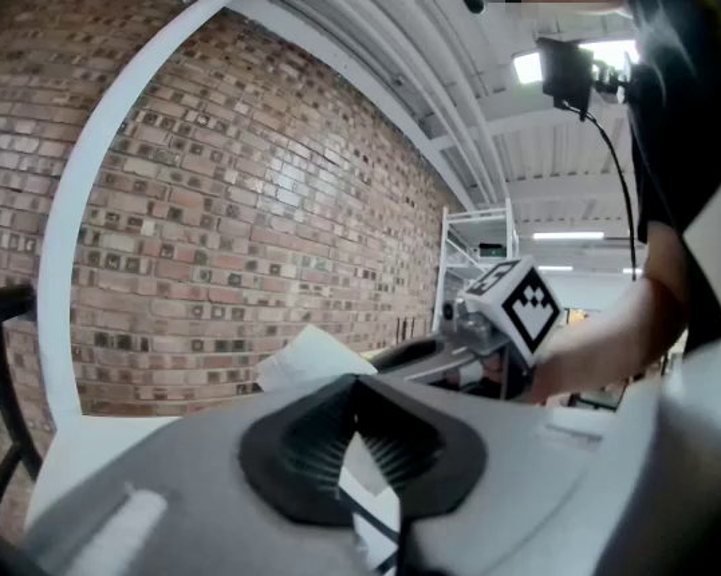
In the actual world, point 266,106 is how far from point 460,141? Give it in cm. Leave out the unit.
253.7

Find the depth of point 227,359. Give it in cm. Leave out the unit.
68.0

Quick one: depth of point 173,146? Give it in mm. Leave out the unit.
454

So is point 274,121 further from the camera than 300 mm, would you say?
Yes

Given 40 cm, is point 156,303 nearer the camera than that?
No

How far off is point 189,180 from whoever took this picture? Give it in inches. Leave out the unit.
20.7

